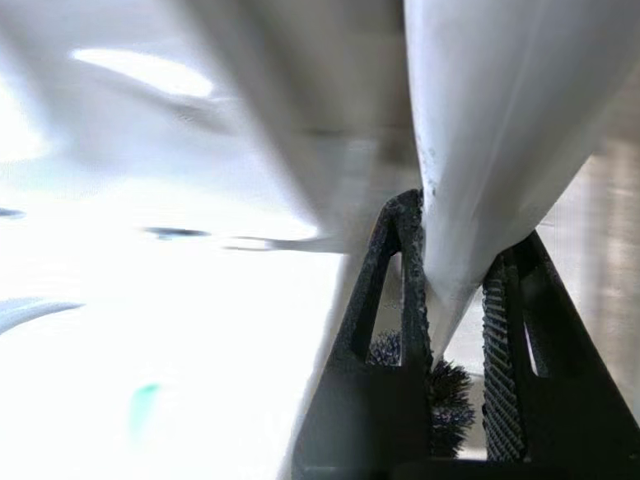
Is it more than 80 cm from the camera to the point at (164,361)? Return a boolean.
False
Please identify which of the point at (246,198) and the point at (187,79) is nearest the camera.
The point at (187,79)
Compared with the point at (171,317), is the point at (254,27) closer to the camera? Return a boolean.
True
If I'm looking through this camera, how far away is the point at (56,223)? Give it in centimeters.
42.8 cm
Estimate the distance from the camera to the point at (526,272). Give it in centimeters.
9.3 cm
